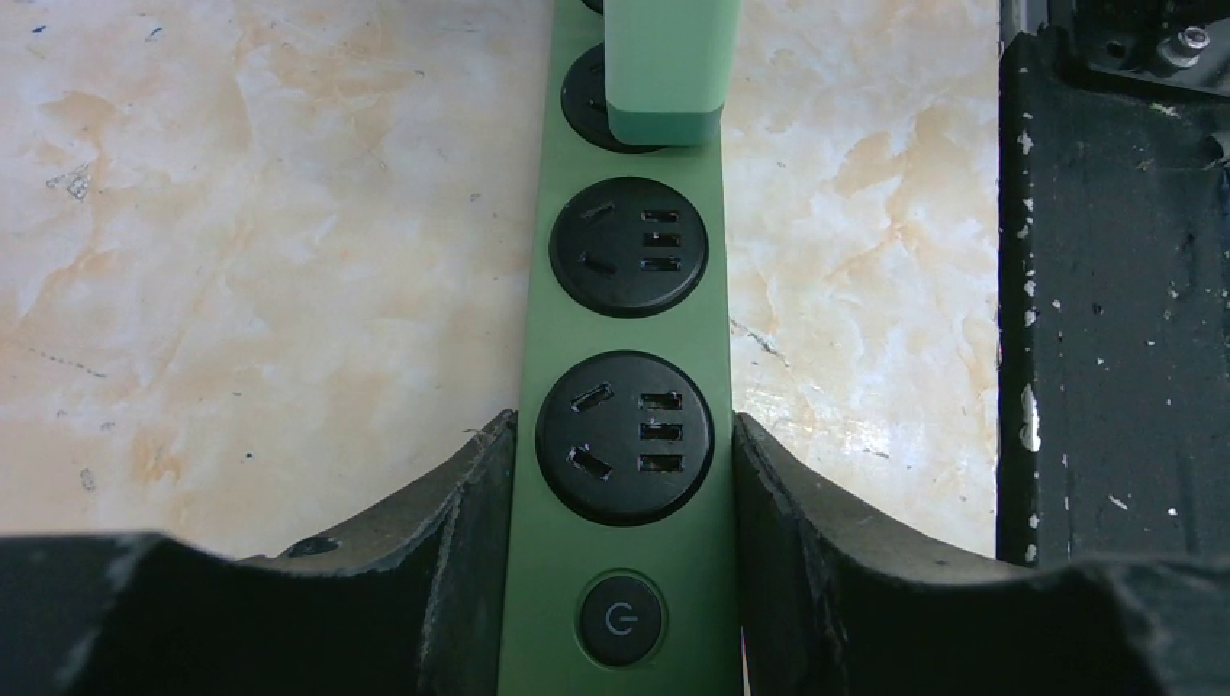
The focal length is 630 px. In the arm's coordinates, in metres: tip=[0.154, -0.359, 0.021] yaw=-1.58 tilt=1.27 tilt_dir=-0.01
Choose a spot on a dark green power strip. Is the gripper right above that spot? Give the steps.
Dark green power strip: pixel (647, 638)
Where the gripper would land: (625, 429)
Gap right in the picture ≈ 0.003 m
Gap up in the picture ≈ -0.045 m
Picture right, in the arm's axes = (cos(yaw), sin(yaw)) = (cos(-1.58), sin(-1.58)) = (-0.009, -1.000)
Picture up, in the arm's axes = (-sin(yaw), cos(yaw)) = (1.000, -0.009)
Move = gap right * picture right + gap up * picture up = 0.003 * (-0.009, -1.000) + (-0.045) * (1.000, -0.009) = (-0.045, -0.003) m
Target = tip + move = (0.154, -0.359) + (-0.045, -0.003) = (0.109, -0.362) m
Distance to move = sqrt((-0.045)^2 + (-0.003)^2) = 0.045 m
Lined up (within 0.02 m)? 0.045 >= 0.02, so no
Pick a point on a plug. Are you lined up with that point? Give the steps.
Plug: pixel (625, 427)
Where the gripper would land: (625, 429)
Gap right in the picture ≈ -0.001 m
Gap up in the picture ≈ -0.006 m
Picture right, in the arm's axes = (cos(yaw), sin(yaw)) = (cos(-1.58), sin(-1.58)) = (-0.009, -1.000)
Picture up, in the arm's axes = (-sin(yaw), cos(yaw)) = (1.000, -0.009)
Move = gap right * picture right + gap up * picture up = -0.001 * (-0.009, -1.000) + (-0.006) * (1.000, -0.009) = (-0.006, 0.001) m
Target = tip + move = (0.154, -0.359) + (-0.006, 0.001) = (0.148, -0.358) m
Distance to move = sqrt((-0.006)^2 + 0.001^2) = 0.006 m
Lined up (within 0.02 m)? 0.006 < 0.02, so yes
